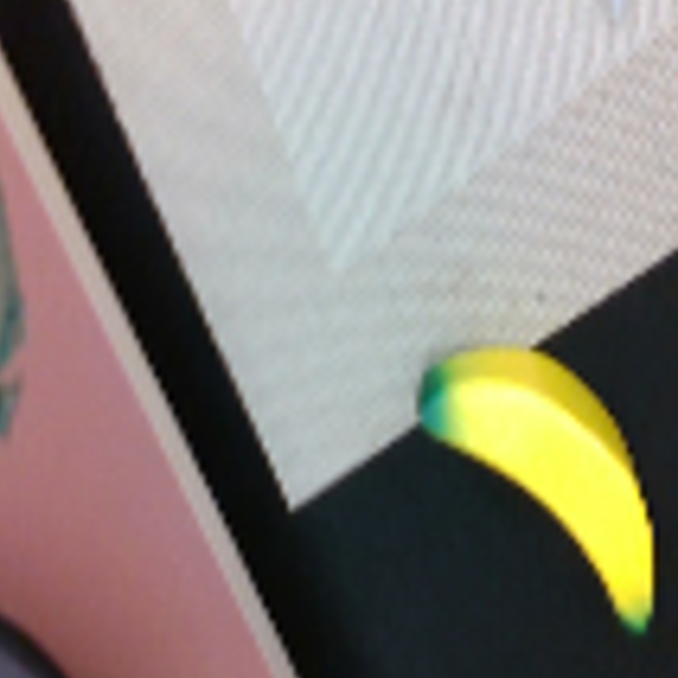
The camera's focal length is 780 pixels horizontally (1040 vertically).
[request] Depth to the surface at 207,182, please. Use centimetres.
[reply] Roughly 22 cm
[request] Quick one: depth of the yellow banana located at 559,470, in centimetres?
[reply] Roughly 22 cm
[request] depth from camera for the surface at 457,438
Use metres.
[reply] Roughly 0.22 m
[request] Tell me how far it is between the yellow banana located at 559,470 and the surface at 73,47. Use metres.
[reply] Roughly 0.16 m
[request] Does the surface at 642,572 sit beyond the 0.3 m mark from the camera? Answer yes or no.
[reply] No
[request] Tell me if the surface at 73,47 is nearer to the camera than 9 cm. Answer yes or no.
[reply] No
